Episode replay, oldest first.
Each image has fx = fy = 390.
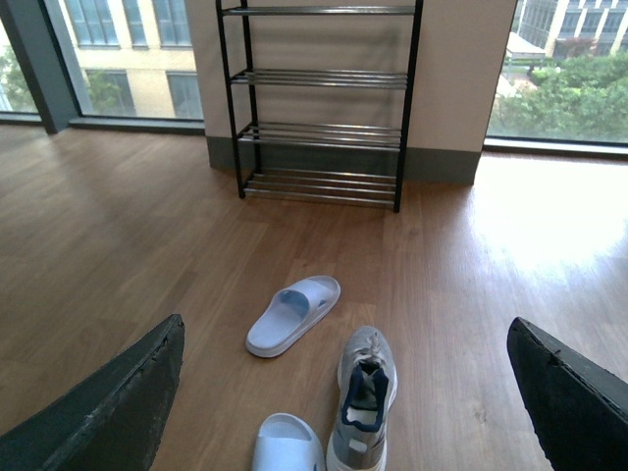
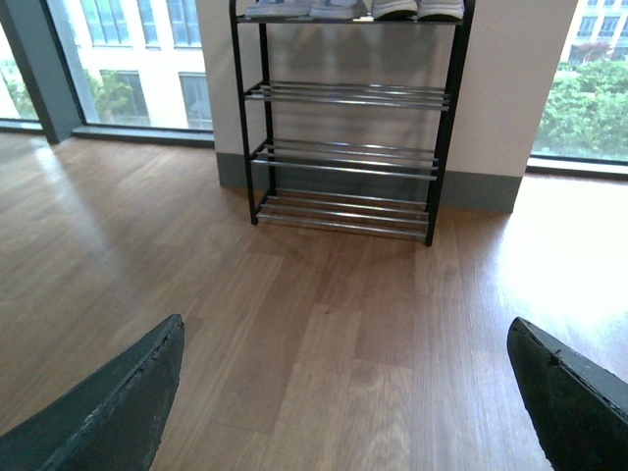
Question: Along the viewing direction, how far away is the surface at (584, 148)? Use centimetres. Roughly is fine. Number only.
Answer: 137

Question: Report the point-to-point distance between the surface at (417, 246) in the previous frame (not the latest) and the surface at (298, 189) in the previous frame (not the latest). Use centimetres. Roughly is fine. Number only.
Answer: 46

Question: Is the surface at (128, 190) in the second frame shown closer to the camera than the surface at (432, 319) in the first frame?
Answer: No

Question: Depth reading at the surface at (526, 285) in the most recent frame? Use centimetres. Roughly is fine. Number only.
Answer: 90

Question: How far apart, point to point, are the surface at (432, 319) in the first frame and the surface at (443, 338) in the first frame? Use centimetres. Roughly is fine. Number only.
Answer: 5

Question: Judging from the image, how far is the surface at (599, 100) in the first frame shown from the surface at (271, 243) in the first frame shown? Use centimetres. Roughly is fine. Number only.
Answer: 142

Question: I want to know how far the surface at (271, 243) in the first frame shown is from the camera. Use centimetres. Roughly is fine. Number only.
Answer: 104

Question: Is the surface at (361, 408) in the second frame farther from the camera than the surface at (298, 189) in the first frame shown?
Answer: No

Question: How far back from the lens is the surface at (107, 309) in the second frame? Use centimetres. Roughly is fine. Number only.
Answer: 82

